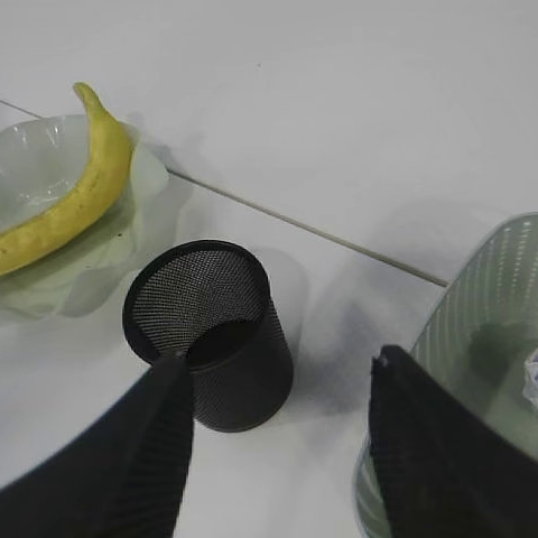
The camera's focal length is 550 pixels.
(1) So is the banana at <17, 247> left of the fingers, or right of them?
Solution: left
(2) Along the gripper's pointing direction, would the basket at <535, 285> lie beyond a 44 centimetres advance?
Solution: no
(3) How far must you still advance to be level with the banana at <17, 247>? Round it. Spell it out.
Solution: thirty-one centimetres
